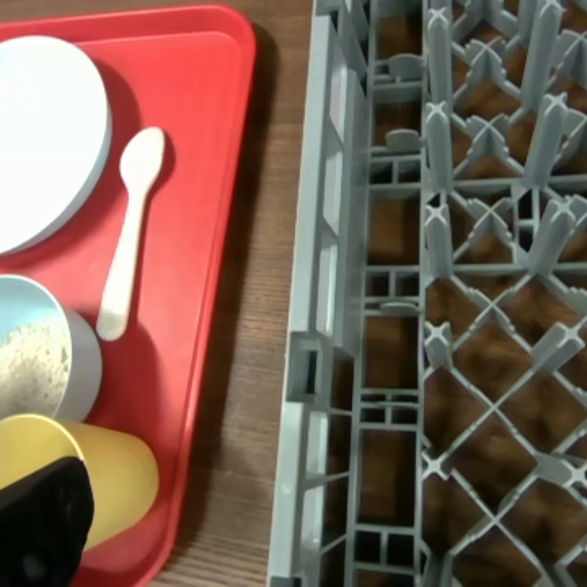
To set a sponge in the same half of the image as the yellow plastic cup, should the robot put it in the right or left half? left
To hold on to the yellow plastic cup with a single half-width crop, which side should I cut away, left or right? right
